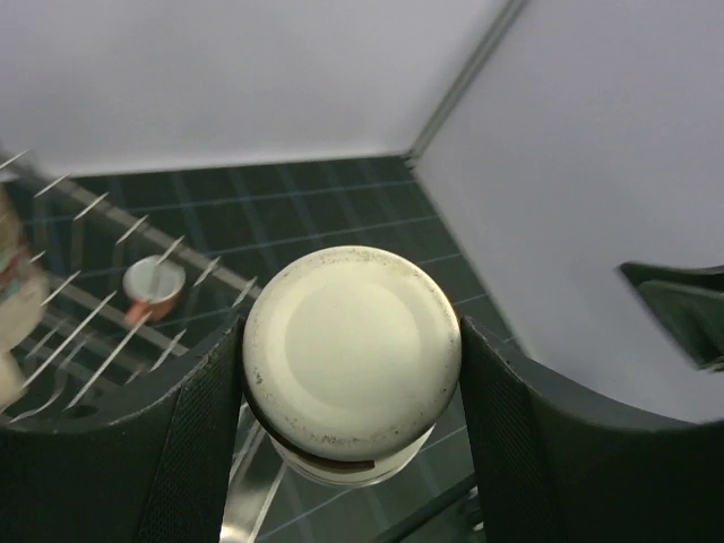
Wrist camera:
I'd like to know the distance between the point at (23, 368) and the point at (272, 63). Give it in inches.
Around 22.6 inches
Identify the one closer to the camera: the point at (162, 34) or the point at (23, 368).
The point at (23, 368)
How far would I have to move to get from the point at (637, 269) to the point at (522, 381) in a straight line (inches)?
Around 15.1 inches
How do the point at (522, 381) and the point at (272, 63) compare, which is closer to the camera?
The point at (522, 381)
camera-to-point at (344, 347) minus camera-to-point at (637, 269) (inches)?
Around -10.9 inches
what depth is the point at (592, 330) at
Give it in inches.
Around 34.9 inches
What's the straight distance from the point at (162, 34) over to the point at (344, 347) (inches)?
Around 26.2 inches
